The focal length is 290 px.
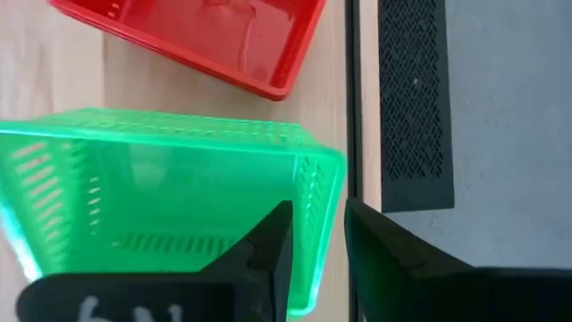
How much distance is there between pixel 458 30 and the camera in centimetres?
124.2

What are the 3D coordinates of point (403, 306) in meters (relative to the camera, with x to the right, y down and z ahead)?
(0.025, 0.031, 0.062)

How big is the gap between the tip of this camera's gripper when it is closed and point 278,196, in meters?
0.135

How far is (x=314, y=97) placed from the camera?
26.5cm

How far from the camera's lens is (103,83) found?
0.893ft

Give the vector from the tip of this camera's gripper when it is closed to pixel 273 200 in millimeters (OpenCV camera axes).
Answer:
(-24, 14, 134)

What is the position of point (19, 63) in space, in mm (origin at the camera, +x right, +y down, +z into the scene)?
(-249, -91, 264)

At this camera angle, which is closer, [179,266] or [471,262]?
[179,266]

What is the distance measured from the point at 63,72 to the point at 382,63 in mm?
529

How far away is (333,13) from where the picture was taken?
0.891 ft

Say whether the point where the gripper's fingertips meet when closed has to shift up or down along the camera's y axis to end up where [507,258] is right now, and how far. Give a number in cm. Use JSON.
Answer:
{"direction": "down", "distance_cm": 39.9}

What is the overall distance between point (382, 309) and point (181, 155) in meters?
0.198

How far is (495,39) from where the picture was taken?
1263mm

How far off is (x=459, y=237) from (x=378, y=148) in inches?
45.76

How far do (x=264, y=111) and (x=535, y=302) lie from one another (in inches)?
9.52

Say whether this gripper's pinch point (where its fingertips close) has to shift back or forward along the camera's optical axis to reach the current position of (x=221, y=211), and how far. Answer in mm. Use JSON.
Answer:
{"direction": "forward", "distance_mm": 131}

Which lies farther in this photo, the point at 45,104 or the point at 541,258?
the point at 541,258

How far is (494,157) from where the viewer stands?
4.091 feet

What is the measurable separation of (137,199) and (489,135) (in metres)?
1.423

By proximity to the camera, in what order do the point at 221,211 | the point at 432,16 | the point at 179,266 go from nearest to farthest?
1. the point at 179,266
2. the point at 221,211
3. the point at 432,16

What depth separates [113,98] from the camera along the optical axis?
0.896 ft

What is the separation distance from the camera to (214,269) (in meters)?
0.058

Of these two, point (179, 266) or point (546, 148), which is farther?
point (546, 148)

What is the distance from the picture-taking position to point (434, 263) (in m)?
0.061

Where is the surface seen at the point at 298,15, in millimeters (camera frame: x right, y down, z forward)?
(7, -127, 252)

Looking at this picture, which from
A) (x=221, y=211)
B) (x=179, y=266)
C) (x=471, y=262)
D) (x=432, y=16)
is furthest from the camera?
(x=471, y=262)

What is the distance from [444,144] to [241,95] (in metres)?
0.497
